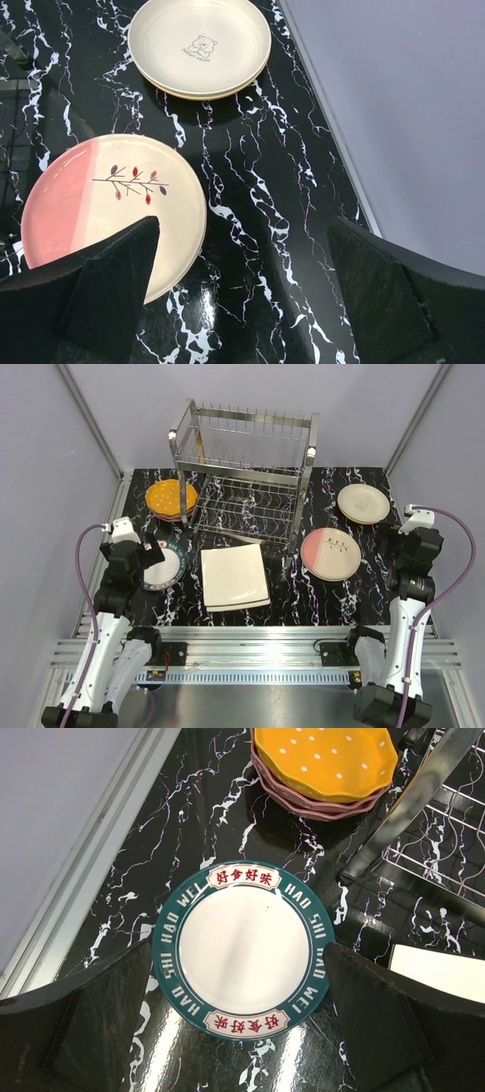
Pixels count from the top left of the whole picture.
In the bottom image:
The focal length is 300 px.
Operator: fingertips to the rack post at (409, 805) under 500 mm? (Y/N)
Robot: Y
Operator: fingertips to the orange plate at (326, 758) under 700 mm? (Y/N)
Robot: Y
